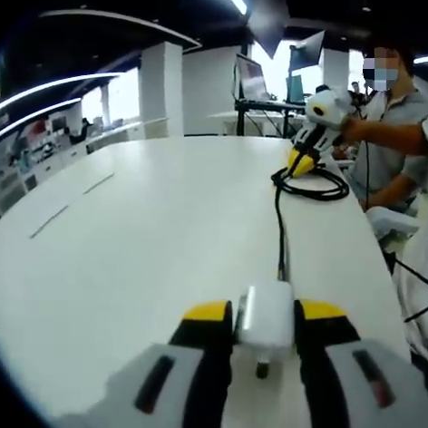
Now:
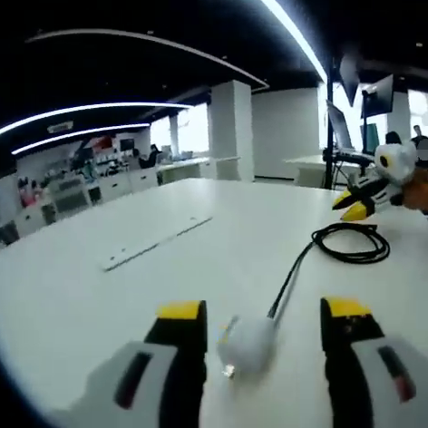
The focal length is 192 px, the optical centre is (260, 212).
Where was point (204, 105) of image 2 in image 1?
[135, 70]
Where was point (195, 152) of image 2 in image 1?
[125, 119]
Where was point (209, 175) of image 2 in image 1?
[138, 139]
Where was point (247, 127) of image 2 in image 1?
[176, 87]
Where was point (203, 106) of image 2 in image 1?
[134, 71]
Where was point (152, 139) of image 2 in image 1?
[84, 112]
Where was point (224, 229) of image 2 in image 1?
[121, 181]
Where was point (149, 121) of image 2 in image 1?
[80, 95]
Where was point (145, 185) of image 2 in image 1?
[76, 159]
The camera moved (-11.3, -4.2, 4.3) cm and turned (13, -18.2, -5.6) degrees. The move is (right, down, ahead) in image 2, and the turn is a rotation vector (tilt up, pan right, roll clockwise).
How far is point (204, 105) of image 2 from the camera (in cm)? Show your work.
In image 1: (135, 70)
Lens distortion: too large to triangulate
Depth by eye ≈ 501.0 cm
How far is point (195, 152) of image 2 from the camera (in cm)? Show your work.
In image 1: (125, 119)
Lens distortion: too large to triangulate
Depth by eye ≈ 557.2 cm
